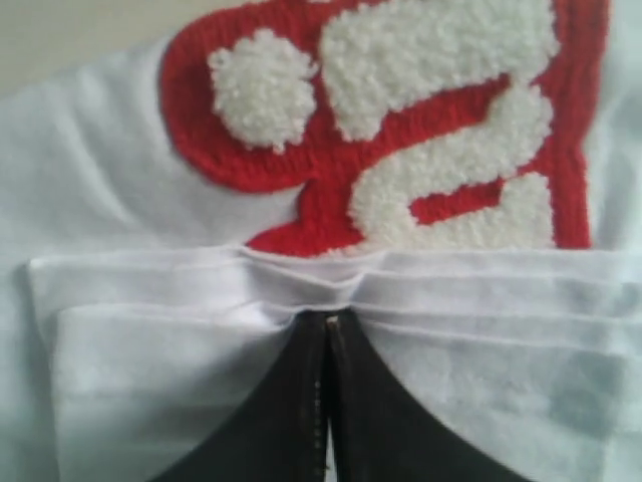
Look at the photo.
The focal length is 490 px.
nearer the camera? the spot at 286,455 or the spot at 192,199
The spot at 286,455.
Say the depth of the spot at 33,152.
Estimated at 4.1 inches.
I need to know if the spot at 424,351 is closer than 3 inches to the camera.
no
